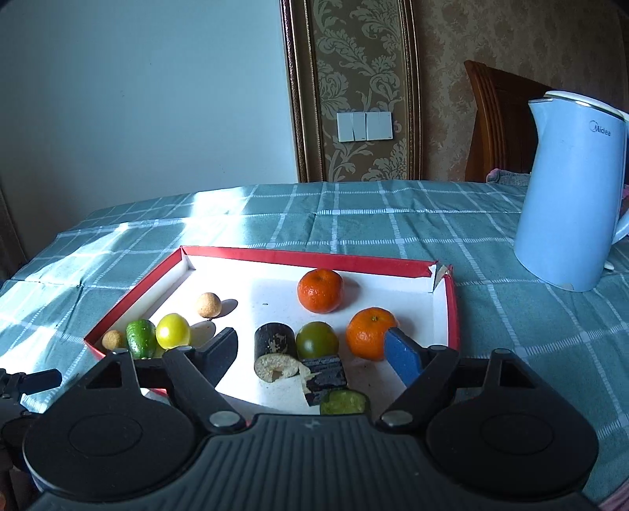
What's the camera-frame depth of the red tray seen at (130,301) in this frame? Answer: 27.9cm.
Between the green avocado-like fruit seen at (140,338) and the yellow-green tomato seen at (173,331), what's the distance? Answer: 3.5cm.
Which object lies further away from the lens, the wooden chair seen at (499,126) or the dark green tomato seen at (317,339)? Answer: The wooden chair.
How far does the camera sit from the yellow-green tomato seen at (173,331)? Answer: 23.4cm.
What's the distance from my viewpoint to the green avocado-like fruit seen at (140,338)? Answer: 22.9cm.
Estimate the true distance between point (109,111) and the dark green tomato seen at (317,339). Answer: 97.5cm.
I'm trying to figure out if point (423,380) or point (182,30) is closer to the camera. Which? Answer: Point (423,380).
